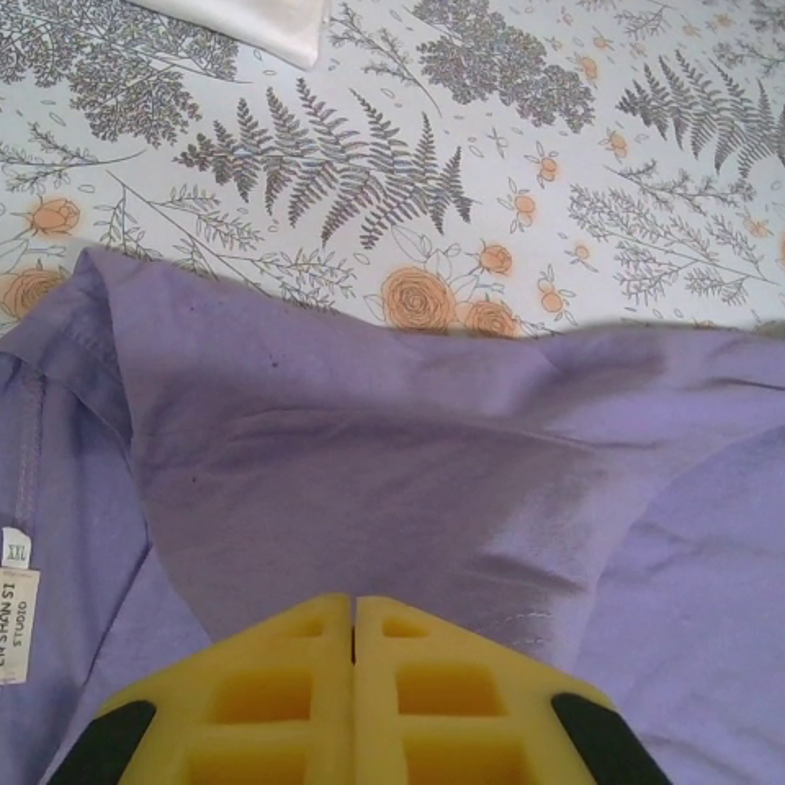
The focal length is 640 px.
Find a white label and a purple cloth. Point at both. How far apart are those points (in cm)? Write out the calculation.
White label: pixel (2, 663), depth: about 22.8 cm
Purple cloth: pixel (216, 429), depth: about 26.4 cm
Difference in the image plane: about 10.9 cm
Depth difference = 26.4 - 22.8 = 3.6 cm
Distance = sqrt(difference in the image plane^2 + depth difference^2) = sqrt(10.9^2 + 3.6^2) = 11.5 cm
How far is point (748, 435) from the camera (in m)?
0.35
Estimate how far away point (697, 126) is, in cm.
42.8
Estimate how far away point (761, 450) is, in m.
0.36
